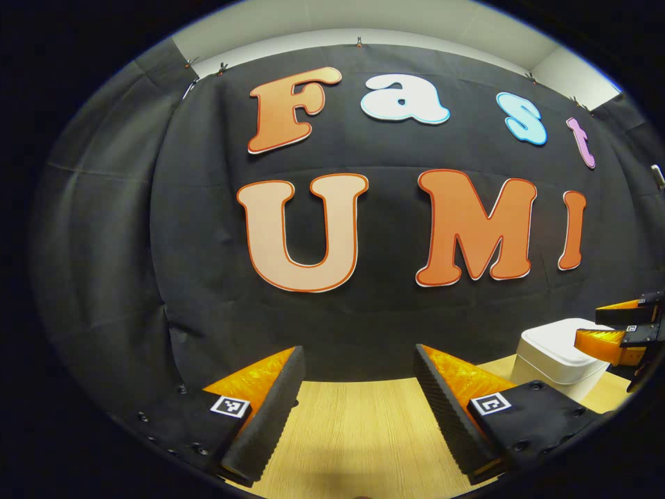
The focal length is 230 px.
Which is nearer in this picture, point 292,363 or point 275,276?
point 292,363

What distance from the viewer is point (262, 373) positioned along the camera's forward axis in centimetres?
9.8

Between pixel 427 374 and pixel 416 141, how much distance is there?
1.874ft

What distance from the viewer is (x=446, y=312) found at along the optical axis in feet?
1.702

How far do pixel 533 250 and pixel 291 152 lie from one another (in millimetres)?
755

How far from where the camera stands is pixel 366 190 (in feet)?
1.626

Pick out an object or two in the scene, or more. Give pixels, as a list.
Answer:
- light wooden desktop (356, 430)

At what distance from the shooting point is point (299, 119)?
514 mm

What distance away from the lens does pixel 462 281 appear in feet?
1.640

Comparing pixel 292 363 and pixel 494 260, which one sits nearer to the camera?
pixel 292 363

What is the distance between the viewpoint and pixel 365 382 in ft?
1.924

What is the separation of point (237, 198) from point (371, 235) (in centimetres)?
37.1

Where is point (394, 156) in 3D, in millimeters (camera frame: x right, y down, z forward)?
(146, -259, 485)

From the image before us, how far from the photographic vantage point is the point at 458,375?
8.1 centimetres

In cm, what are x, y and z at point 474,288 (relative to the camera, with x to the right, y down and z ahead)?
(38.0, 12.0, 49.9)

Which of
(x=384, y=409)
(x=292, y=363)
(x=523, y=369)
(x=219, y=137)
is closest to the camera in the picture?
(x=292, y=363)

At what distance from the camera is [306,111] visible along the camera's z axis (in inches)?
20.06

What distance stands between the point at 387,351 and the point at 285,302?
0.325 m
